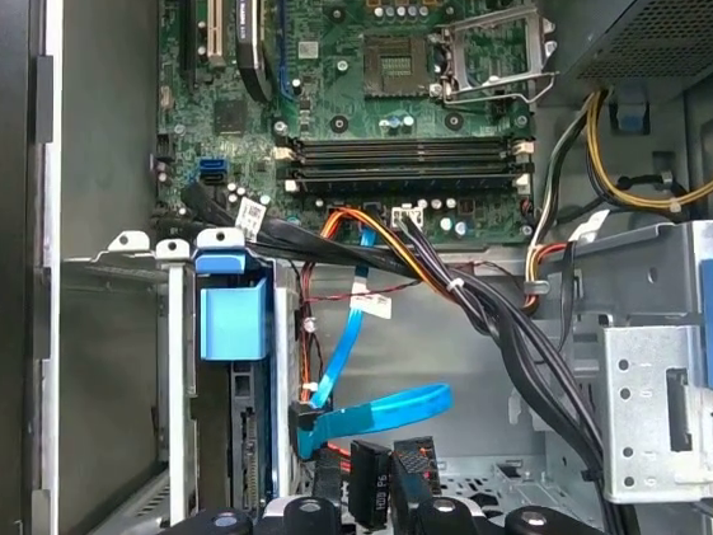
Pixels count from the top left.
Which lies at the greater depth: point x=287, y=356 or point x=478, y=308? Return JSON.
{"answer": "point x=478, y=308"}
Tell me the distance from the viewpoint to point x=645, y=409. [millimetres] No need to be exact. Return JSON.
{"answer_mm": 177}
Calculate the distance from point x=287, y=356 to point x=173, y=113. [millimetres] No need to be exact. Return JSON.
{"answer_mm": 212}
